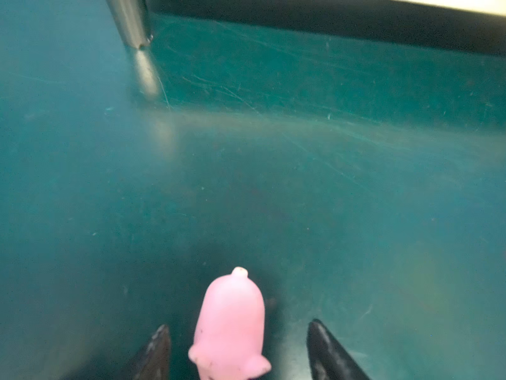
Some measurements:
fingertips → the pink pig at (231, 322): 6 mm.
